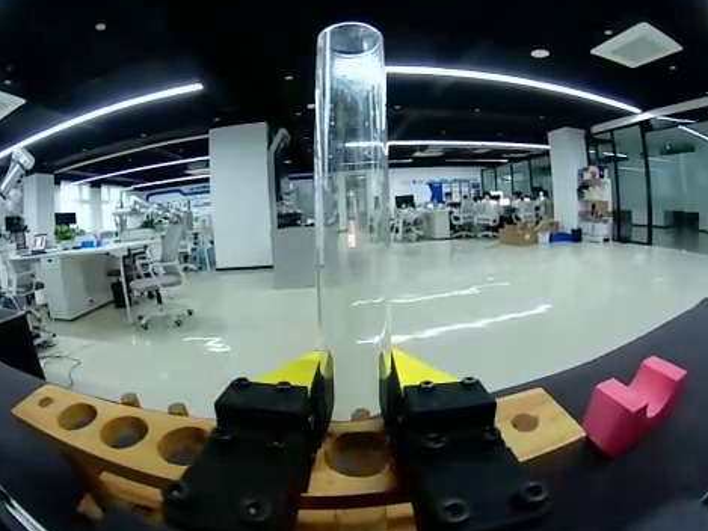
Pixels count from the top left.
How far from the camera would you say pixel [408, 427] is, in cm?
Approximately 7 cm.
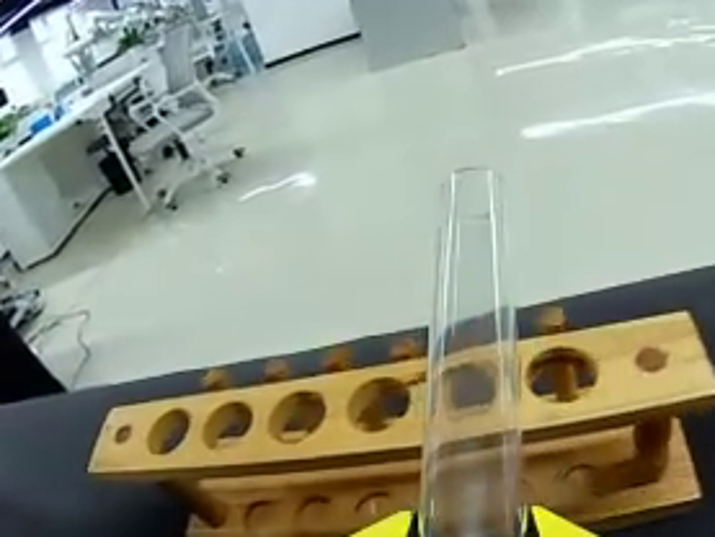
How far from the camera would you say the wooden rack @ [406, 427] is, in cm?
Approximately 16 cm.
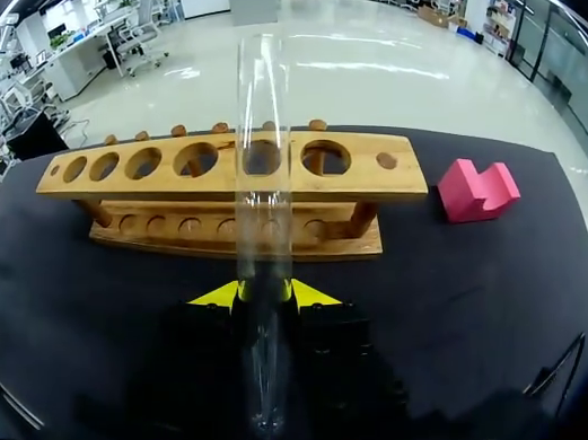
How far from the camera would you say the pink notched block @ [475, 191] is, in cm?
Approximately 15 cm.
